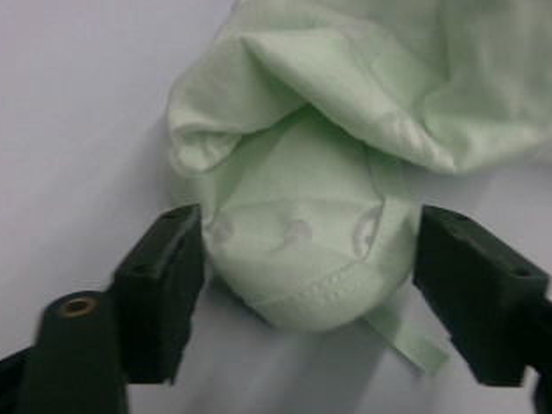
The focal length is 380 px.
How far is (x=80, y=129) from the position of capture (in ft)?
0.455

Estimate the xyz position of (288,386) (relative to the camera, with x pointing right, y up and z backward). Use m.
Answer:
(0.003, -0.048, -0.103)

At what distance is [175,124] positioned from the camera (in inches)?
3.53

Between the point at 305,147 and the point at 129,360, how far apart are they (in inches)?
2.54

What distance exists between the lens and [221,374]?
10.3cm

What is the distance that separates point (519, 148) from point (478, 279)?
0.051 metres

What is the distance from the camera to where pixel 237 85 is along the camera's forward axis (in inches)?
3.47

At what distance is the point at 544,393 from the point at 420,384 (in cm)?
4.9

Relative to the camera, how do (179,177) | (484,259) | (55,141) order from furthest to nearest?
(55,141), (179,177), (484,259)

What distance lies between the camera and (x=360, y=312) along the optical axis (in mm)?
97

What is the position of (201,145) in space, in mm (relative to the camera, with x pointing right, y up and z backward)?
(-18, 15, -93)

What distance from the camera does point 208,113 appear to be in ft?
0.296

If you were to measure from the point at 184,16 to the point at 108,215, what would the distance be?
0.101 m

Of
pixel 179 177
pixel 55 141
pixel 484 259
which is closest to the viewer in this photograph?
pixel 484 259

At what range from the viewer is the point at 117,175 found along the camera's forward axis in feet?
0.428

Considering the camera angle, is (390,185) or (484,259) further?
(390,185)

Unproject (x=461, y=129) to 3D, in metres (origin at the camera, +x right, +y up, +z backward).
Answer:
(0.046, 0.019, -0.095)

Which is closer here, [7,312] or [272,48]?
[272,48]

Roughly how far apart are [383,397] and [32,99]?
0.518 feet

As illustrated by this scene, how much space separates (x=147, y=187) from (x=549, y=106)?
124 mm

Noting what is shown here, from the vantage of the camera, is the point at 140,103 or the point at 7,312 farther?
the point at 140,103

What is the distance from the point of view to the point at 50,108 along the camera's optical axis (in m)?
0.143

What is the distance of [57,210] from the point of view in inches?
4.85
